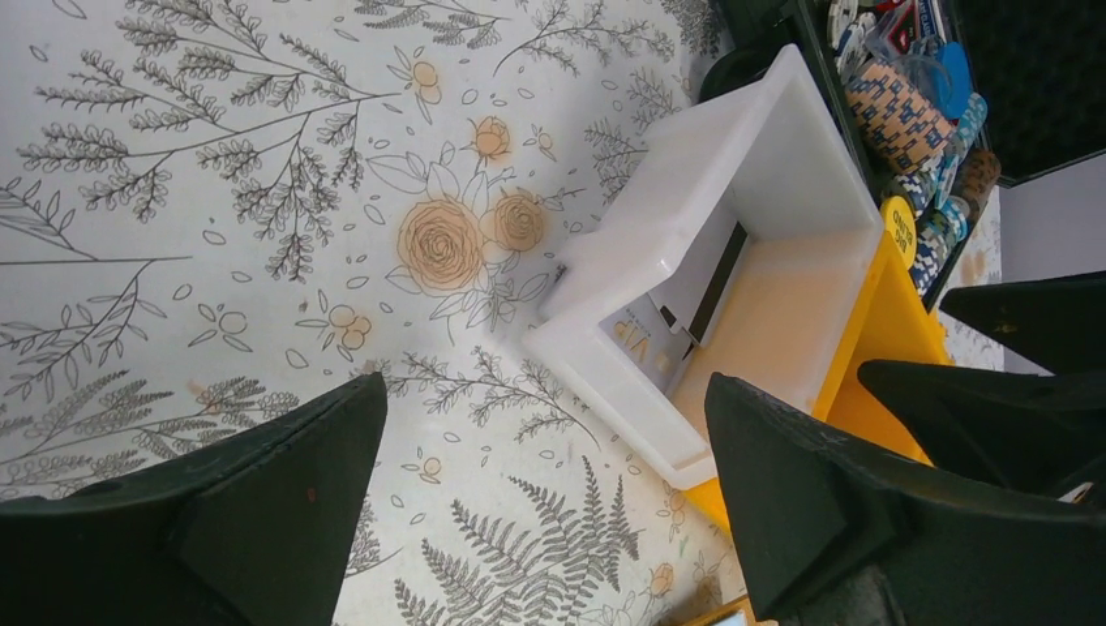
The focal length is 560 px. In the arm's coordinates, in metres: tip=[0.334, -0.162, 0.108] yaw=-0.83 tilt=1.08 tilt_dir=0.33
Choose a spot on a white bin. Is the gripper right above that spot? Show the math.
White bin: at (781, 166)
Going straight down, the gripper lands at: (406, 377)
Gap right in the picture: about 0.187 m
Gap up in the picture: about 0.112 m
Picture right, in the arm's axes = (cos(yaw), sin(yaw)) = (cos(-0.83), sin(-0.83)) = (0.675, -0.738)
Picture up, in the arm's axes = (-sin(yaw), cos(yaw)) = (0.738, 0.675)
Move = gap right * picture right + gap up * picture up = 0.187 * (0.675, -0.738) + 0.112 * (0.738, 0.675) = (0.209, -0.062) m
New position = tip + move = (0.334, -0.162) + (0.209, -0.062) = (0.543, -0.224) m
Length of the move = sqrt(0.209^2 + (-0.062)^2) = 0.218 m
Lined up (within 0.02 m)? 0.218 >= 0.02, so no
